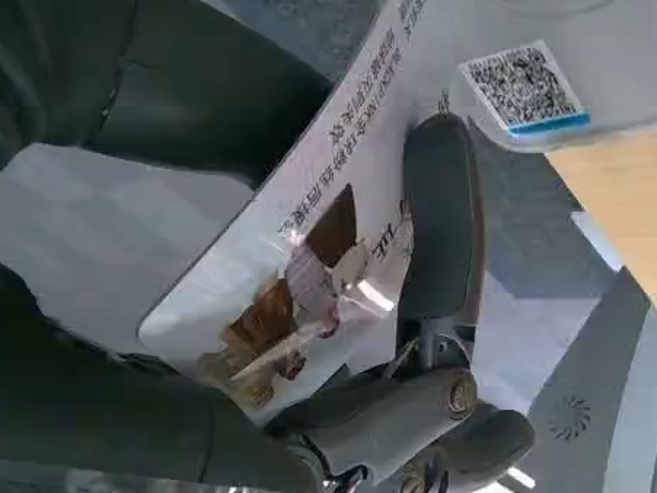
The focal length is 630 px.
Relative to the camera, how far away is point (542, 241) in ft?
5.57

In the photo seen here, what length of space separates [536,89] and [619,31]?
25 mm

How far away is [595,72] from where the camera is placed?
12.5cm

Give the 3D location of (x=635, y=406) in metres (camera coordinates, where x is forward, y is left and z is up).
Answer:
(1.143, -0.592, -0.309)

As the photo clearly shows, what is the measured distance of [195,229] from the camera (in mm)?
2520

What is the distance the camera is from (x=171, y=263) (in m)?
2.95

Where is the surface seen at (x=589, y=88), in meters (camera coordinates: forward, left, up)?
(0.129, -0.056, 0.034)

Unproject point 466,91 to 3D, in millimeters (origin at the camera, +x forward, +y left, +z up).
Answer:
(148, -33, 37)

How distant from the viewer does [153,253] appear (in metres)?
2.90

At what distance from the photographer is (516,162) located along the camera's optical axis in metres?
1.46

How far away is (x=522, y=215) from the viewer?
162.7 cm

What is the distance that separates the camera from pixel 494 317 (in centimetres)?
221.5

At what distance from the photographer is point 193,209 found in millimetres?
2368
